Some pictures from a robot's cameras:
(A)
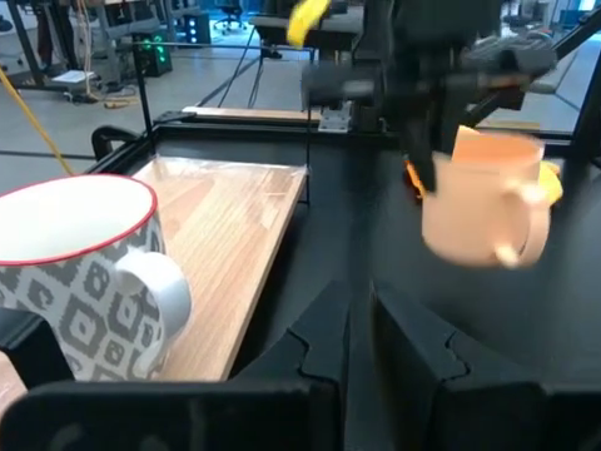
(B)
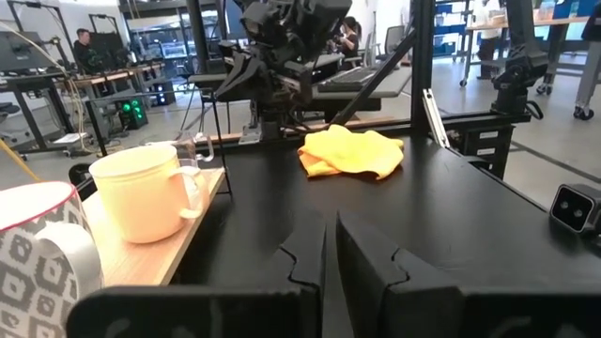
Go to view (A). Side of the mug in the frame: right.
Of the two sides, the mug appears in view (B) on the left.
